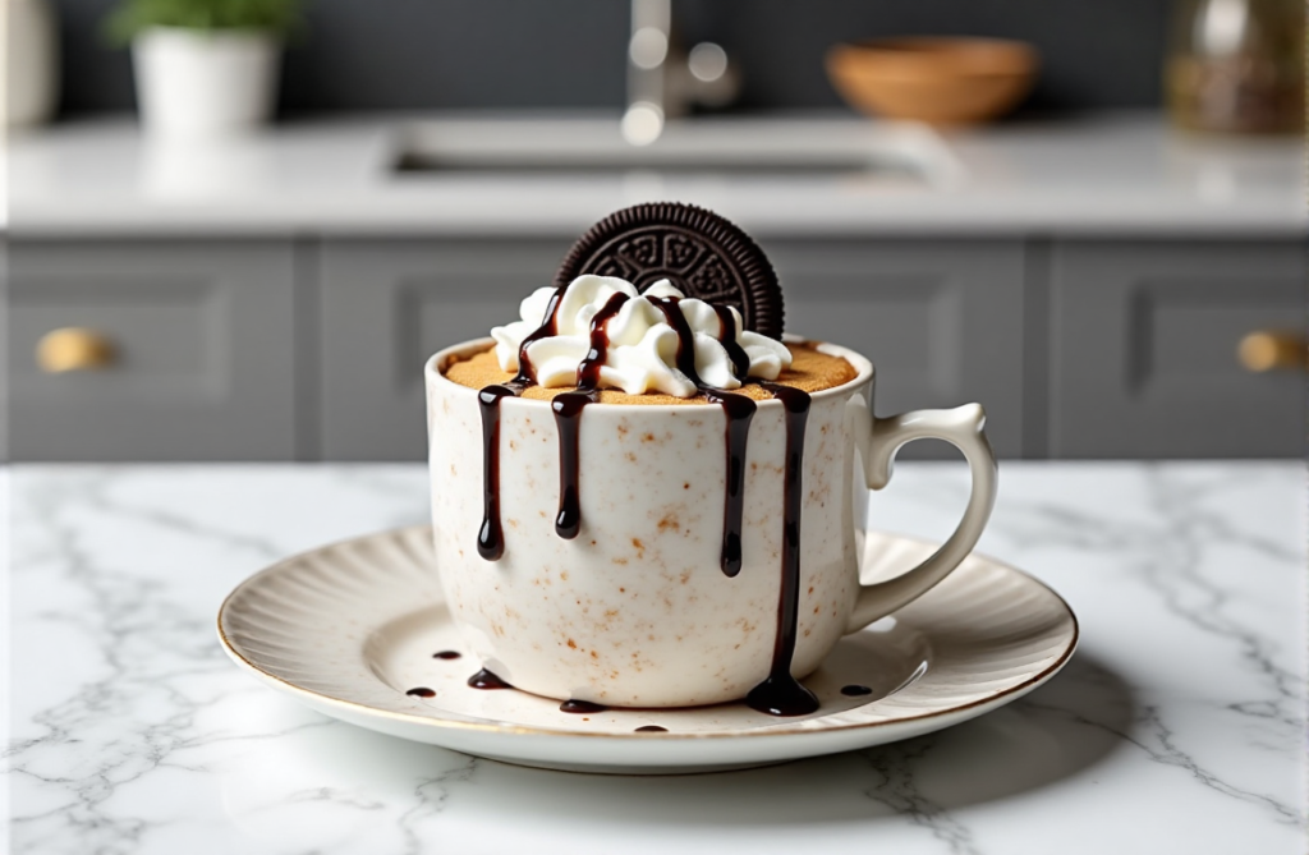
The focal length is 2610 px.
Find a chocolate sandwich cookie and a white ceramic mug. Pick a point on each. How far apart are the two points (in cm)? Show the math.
Chocolate sandwich cookie: pixel (680, 260), depth ≈ 55.8 cm
White ceramic mug: pixel (673, 539), depth ≈ 50.6 cm
Offset across the image ≈ 5.8 cm
Depth offset = 55.8 - 50.6 = 5.2 cm
Distance = √(offset across the image² + depth offset²) = √(5.8² + 5.2²) = 7.8 cm
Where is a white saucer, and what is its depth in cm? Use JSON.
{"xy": [402, 625], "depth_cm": 57.9}
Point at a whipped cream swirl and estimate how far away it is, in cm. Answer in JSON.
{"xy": [633, 340], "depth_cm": 52.4}
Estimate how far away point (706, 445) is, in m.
0.50
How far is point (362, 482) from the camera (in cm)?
71.7
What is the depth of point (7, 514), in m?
0.67
